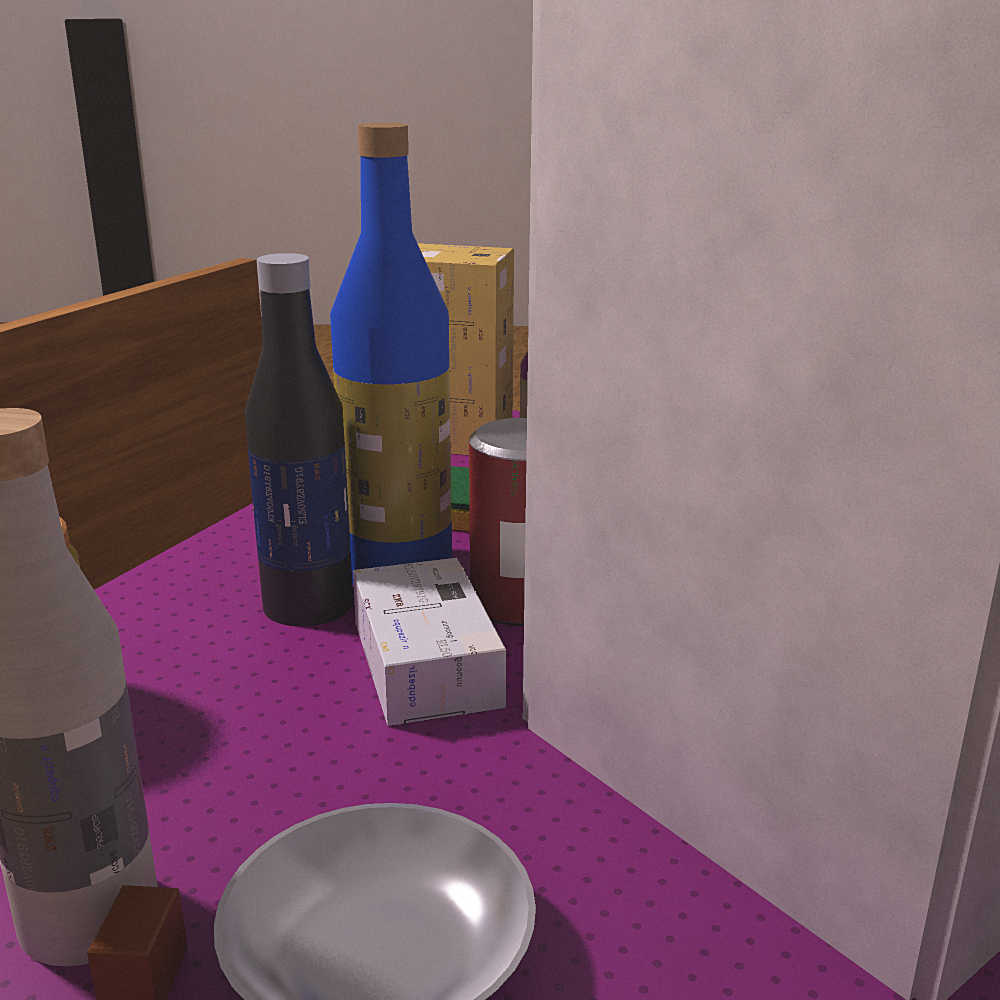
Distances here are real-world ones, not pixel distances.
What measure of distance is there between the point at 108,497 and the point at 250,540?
0.318 metres

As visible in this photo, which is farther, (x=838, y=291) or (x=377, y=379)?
(x=377, y=379)

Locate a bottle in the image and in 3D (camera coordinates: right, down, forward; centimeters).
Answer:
(297,458), at (-12.2, -2.5, 68.2)

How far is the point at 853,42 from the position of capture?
37.0 centimetres

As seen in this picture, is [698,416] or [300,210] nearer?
[698,416]

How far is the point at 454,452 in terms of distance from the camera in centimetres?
100.3

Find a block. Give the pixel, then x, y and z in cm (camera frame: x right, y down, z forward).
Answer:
(139, 945), at (-14.0, 17.3, 43.8)

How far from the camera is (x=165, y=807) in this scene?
565mm

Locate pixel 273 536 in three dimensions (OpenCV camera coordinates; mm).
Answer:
(-142, 23, 706)

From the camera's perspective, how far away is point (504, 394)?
1.007 meters

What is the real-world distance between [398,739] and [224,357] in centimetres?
69.1

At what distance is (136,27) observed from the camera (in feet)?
11.881

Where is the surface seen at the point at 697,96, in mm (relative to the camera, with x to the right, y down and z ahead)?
(74, -152, 426)

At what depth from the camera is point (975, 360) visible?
365 mm

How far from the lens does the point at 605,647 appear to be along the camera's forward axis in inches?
21.85

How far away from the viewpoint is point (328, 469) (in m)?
0.695

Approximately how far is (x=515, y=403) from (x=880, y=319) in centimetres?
285.7

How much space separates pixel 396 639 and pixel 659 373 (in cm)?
24.2

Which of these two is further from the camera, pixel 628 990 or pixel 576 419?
pixel 576 419
